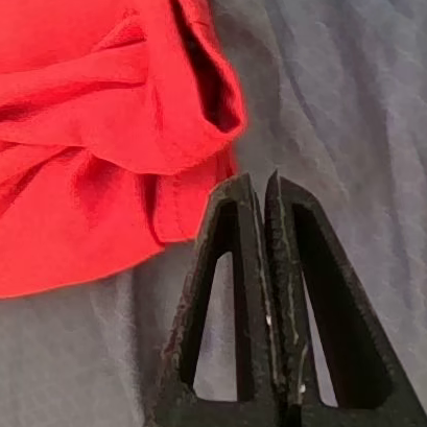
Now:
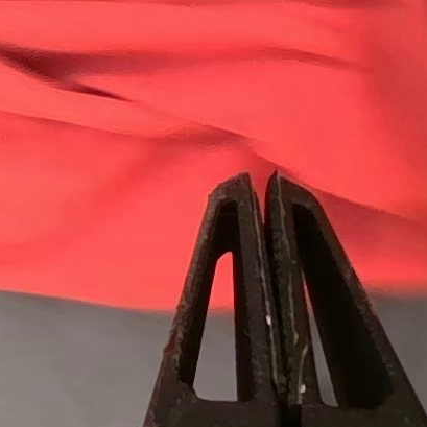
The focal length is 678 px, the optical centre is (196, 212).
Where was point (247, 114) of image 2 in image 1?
[76, 127]
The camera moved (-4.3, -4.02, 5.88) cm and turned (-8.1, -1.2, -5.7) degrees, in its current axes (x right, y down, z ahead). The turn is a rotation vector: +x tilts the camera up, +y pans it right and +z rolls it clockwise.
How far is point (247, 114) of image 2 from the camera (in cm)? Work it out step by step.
Same point in image 1: (76, 127)
Lens distortion: small
With the camera's turn undone = (76, 127) rotated by (8.1, 1.2, 5.7) degrees = (101, 17)
Parallax in x = 101 − 247 = -146 px
Pixels from centre = 101 − 196 = -95 px
Depth = (focal length × move right − pixels from centre × move ahead) / parallax = (678 × (-4.3) − (-95) × 5.88) / (-146) = (-2915.4 − (-558.6)) / (-146) = -2356.8 / (-146) = 16.1 cm
